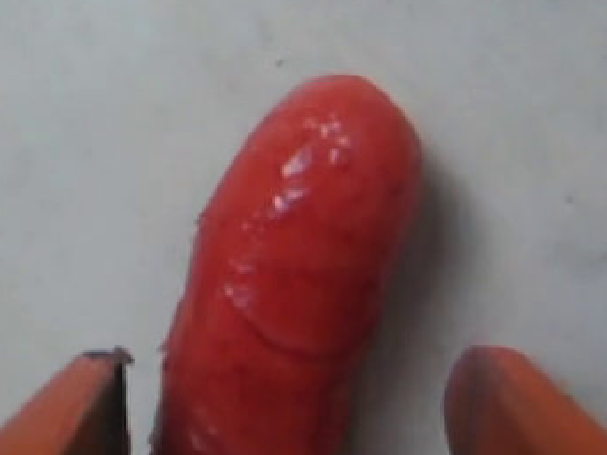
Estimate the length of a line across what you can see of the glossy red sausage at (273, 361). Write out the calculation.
Actual size ≈ 2.5 cm
Opposite edges: (168, 340), (352, 378)
Size in the image = √((352 - 168)² + (378 - 340)²) = 188 px
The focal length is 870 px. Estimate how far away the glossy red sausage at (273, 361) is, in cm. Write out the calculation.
Depth = focal length · actual size / size in the image = 870 · 2.5 / 188 = 11.6 cm
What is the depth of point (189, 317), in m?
0.113
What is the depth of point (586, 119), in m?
0.123
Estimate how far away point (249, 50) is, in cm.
13.0
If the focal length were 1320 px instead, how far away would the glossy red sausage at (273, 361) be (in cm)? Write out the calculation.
Depth = focal length · actual size / size in the image = 1320 · 2.5 / 188 = 17.6 cm
